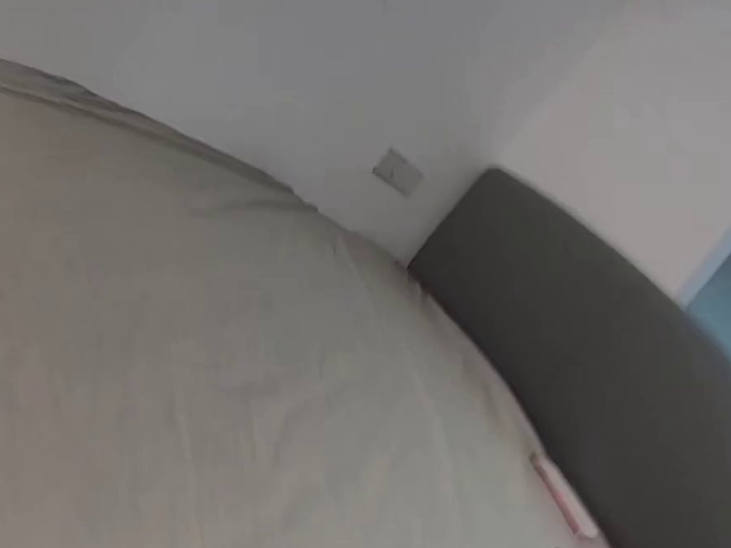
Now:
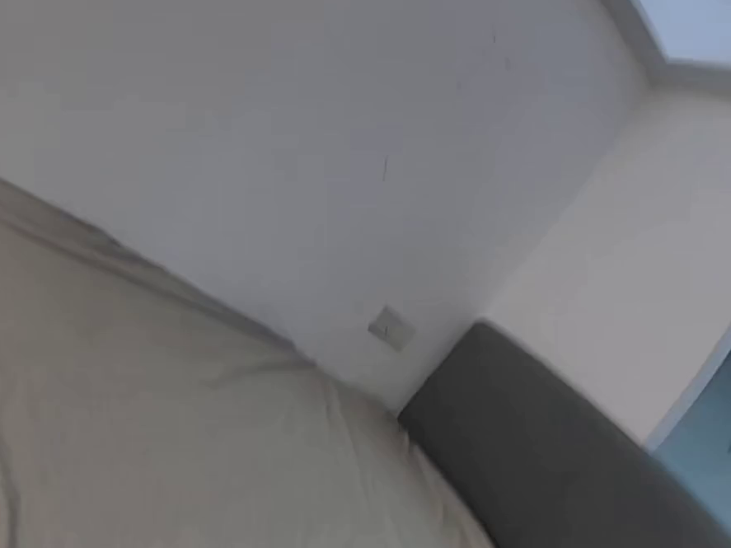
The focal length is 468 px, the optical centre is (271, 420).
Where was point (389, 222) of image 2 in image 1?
[390, 60]
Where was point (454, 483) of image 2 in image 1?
[470, 333]
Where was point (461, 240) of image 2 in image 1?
[470, 81]
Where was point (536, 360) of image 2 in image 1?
[555, 206]
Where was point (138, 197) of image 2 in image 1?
[112, 43]
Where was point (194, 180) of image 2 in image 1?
[173, 21]
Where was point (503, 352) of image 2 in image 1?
[521, 198]
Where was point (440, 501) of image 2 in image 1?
[458, 349]
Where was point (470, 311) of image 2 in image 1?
[482, 157]
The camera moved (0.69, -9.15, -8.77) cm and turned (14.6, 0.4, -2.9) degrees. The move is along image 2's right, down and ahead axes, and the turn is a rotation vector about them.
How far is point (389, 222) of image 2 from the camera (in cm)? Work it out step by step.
In image 1: (390, 60)
Lens distortion: too large to triangulate
Depth by eye: about 138.9 cm
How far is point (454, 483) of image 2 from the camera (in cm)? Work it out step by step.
In image 1: (470, 333)
Lens distortion: too large to triangulate
Depth by eye: about 141.4 cm
